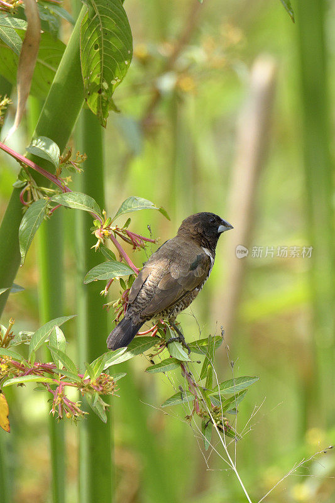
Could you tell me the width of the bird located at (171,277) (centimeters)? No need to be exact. 3 cm
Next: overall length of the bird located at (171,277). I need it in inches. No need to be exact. 4 in
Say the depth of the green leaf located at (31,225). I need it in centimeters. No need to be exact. 38 cm
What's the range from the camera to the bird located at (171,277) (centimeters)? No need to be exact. 48 cm
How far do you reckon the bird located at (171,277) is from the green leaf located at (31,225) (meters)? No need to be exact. 0.12 m
